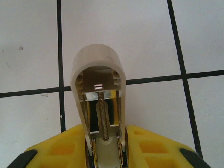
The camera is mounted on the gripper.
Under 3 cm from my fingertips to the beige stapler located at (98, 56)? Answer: No
